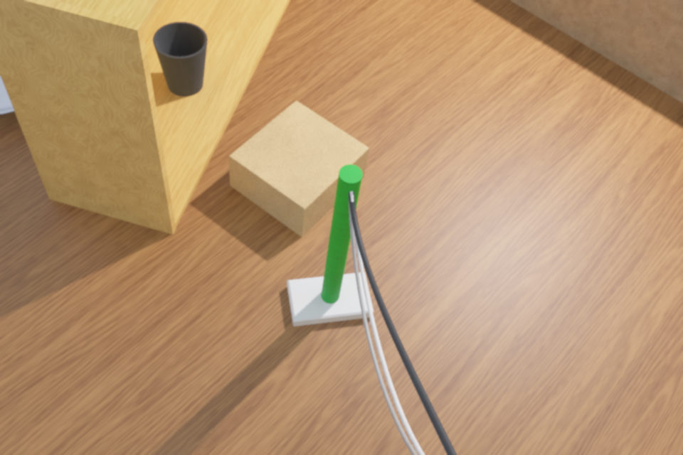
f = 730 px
Give me the longest visible dimension of the cup at (185, 68).
[A] 6 in
[B] 4 in
B
Width of the cup at (185, 68) please. No need to be exact.
2 in
what depth is the cup at (185, 68) at
[A] 36 in
[B] 56 in
[C] 132 in
[D] 86 in
A
